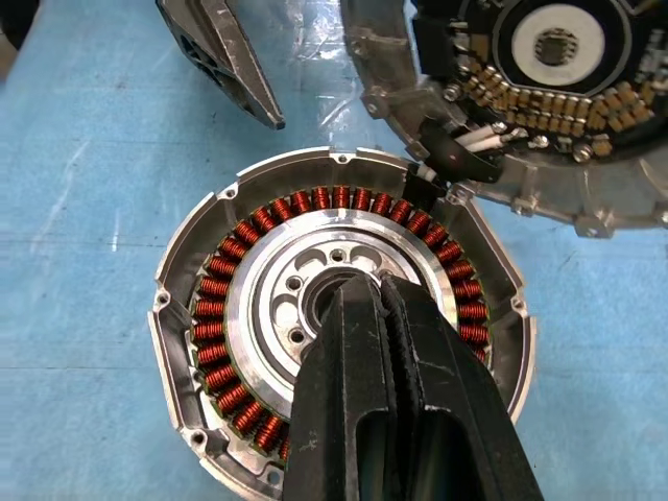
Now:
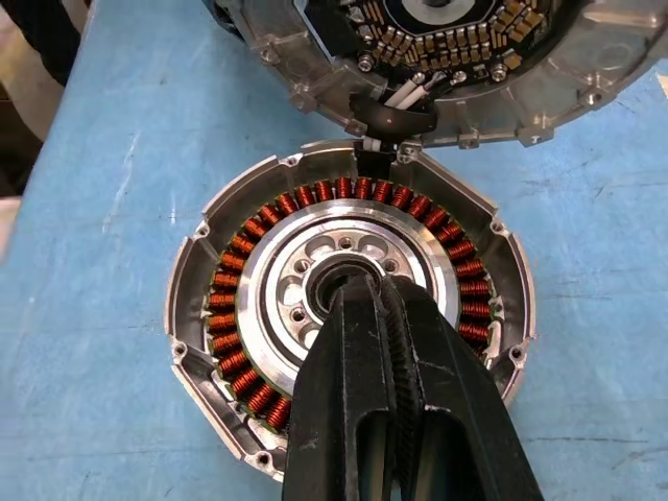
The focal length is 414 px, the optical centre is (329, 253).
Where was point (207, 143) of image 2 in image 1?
[162, 161]
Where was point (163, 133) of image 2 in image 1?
[114, 143]
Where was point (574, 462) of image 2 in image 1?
out of view
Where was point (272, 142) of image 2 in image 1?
[235, 169]
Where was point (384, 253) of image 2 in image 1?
hidden
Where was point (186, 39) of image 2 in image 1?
[152, 41]
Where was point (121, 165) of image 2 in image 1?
[61, 175]
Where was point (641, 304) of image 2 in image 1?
[599, 385]
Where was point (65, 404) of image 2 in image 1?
out of view
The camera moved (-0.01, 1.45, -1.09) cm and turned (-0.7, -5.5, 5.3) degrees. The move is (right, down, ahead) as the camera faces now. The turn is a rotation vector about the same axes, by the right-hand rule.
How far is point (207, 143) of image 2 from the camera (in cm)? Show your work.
Same point in image 1: (162, 161)
Lens distortion: small
With the camera's turn undone = (162, 161) rotated by (0.7, 5.5, -5.3) degrees = (199, 172)
Parallax in y = 172 - 143 = 29 px
Pixels from centre = 172 - 253 = -81 px
Depth = (focal length · move down - pixels from centre · move ahead) / parallax = (414 · 1.45 - (-81) · (-1.09)) / 29 = (600.3 - 88.29) / 29 = 512.01 / 29 = 17.7 cm
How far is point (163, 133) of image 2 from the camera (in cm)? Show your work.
Same point in image 1: (114, 143)
Lens distortion: small
With the camera's turn undone = (114, 143) rotated by (0.7, 5.5, -5.3) degrees = (153, 160)
Parallax in y = 160 - 133 = 27 px
Pixels from centre = 160 - 253 = -93 px
Depth = (focal length · move down - pixels from centre · move ahead) / parallax = (414 · 1.45 - (-93) · (-1.09)) / 27 = (600.3 - 101.37) / 27 = 498.93 / 27 = 18.5 cm
